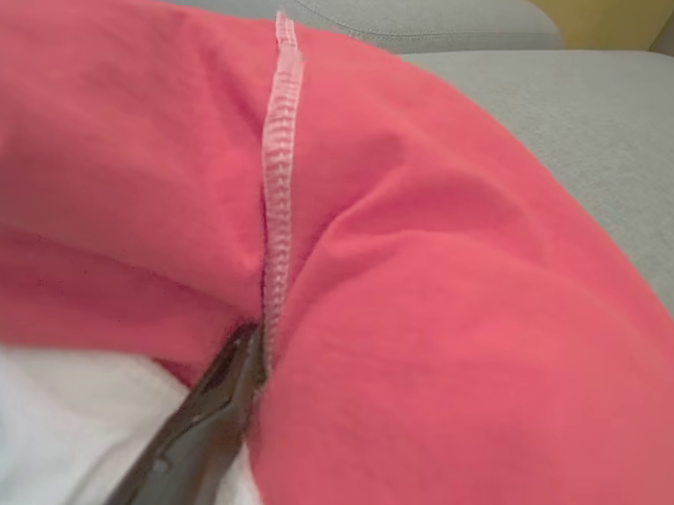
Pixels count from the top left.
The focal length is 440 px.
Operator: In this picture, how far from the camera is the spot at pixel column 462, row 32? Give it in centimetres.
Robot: 59.8 cm
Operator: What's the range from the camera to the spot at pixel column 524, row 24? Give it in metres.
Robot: 0.685 m
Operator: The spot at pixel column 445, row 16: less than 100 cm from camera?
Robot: yes
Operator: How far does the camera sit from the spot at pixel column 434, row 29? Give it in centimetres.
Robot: 57.2 cm
